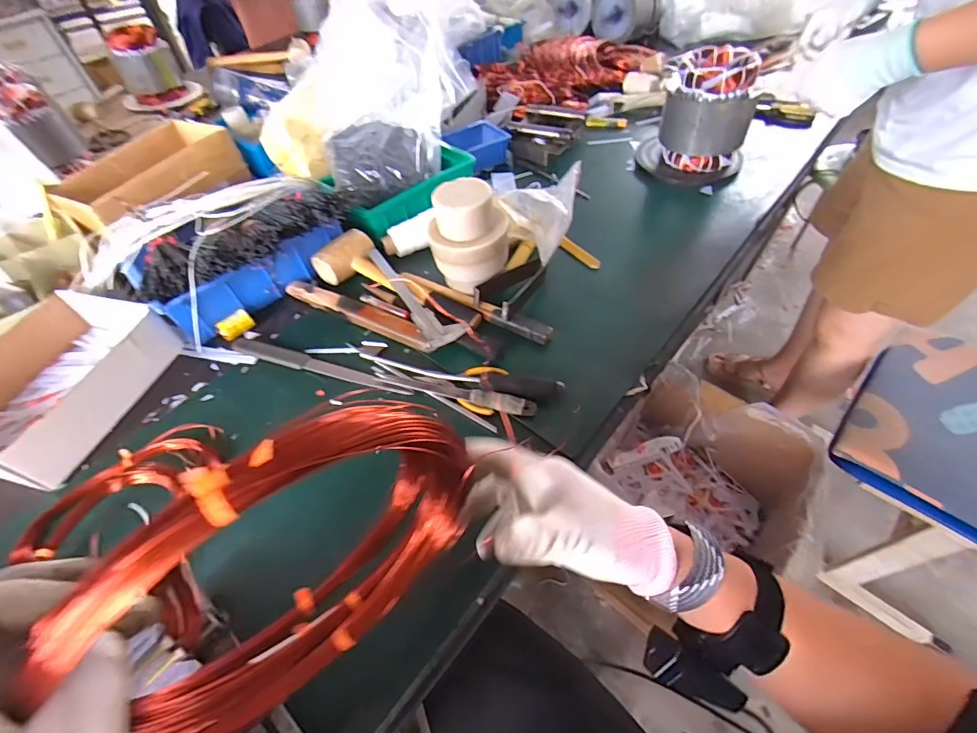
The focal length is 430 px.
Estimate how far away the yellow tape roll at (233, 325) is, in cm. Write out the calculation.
Edge pixels: (218, 335), (251, 315)
True size: about 5.6 cm
Size in pixels = sqrt((251 - 218)^2 + (335 - 315)^2) = 39 px
Depth = focal length * true size / size in pixels = 430 * 5.6 / 39 = 61.7 cm
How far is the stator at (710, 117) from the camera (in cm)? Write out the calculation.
Edge pixels: (707, 45), (707, 173)
True size: about 23.9 cm
Size in pixels = 173 - 45 = 128 px
Depth = focal length * true size / size in pixels = 430 * 23.9 / 128 = 80.3 cm
